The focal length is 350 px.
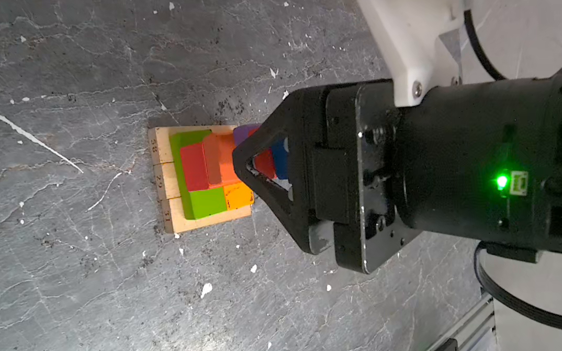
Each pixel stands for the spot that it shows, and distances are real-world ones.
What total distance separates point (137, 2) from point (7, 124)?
0.409 feet

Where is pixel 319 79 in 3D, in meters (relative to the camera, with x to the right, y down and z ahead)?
(0.043, -0.100, 0.410)

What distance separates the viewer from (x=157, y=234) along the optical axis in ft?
0.859

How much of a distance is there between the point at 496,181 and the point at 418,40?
61 millimetres

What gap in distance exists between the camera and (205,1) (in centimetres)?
31.3

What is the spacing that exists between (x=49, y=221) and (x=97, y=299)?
0.188 ft

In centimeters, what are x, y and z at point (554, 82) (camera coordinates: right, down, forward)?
(8.4, -2.6, 11.5)

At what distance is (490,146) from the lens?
0.118m

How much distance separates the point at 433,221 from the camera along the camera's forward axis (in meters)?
0.138

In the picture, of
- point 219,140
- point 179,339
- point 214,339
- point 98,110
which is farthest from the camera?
point 214,339

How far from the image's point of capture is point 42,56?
22.3 centimetres

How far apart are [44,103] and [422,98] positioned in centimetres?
21.9

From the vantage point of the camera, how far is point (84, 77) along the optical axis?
23.8cm

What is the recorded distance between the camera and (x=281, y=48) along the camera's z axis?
373 millimetres

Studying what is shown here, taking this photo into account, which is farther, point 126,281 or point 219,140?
point 126,281

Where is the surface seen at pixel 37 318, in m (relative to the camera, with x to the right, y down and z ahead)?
(-0.150, 0.083, 0.205)

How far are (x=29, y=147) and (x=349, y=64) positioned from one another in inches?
14.07

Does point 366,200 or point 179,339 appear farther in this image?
point 179,339

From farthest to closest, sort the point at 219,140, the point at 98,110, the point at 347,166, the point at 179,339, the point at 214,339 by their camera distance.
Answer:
the point at 214,339 > the point at 179,339 > the point at 98,110 > the point at 219,140 > the point at 347,166

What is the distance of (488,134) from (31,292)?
249mm

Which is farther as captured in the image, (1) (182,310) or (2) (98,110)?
(1) (182,310)

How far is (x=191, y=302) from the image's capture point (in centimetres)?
27.5

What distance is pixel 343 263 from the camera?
0.135 m
